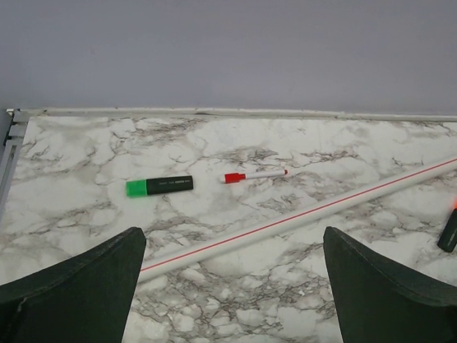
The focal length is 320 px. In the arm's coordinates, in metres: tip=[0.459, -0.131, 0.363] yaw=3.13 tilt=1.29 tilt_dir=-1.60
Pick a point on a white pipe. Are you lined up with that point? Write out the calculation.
White pipe: at (287, 222)
Going straight down, the gripper lands at: (225, 303)
Gap right in the image ~ 0.094 m
Gap up in the image ~ 0.122 m
Image right, in the arm's axes = (cos(yaw), sin(yaw)) = (cos(3.13), sin(3.13)) = (-1.000, 0.012)
Image up, in the arm's axes = (-sin(yaw), cos(yaw)) = (-0.012, -1.000)
Move = gap right * image right + gap up * image up = 0.094 * (-1.000, 0.012) + 0.122 * (-0.012, -1.000) = (-0.095, -0.121) m
New position = tip + move = (0.459, -0.131) + (-0.095, -0.121) = (0.364, -0.252) m
Distance to move = sqrt((-0.095)**2 + (-0.121)**2) = 0.154 m
Lined up (within 0.02 m)? 0.154 >= 0.02, so no
